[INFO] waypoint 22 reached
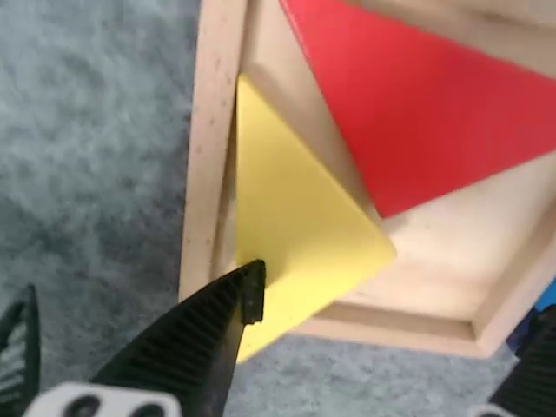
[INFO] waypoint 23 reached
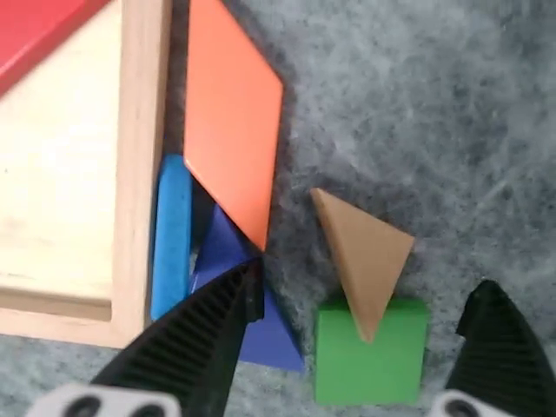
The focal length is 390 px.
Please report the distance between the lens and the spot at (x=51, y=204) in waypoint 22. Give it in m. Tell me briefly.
Depth: 0.119 metres.
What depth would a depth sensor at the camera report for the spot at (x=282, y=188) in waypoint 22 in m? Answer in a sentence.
That's 0.112 metres.
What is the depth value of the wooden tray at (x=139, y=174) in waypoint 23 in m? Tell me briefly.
About 0.111 metres from the camera.
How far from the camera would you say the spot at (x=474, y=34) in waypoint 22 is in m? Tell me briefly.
Somewhere near 0.093 metres.
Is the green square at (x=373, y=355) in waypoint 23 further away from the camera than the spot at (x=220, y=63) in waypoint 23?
yes
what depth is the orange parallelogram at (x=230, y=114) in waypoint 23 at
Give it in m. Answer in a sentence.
The orange parallelogram at (x=230, y=114) in waypoint 23 sits about 0.104 metres away.
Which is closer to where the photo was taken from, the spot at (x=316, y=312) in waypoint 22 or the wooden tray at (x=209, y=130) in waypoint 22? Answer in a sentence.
The wooden tray at (x=209, y=130) in waypoint 22 sits closer.
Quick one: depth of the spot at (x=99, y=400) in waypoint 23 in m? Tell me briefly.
Looks like 0.072 metres.
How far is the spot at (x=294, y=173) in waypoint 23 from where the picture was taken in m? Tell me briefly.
0.117 metres.
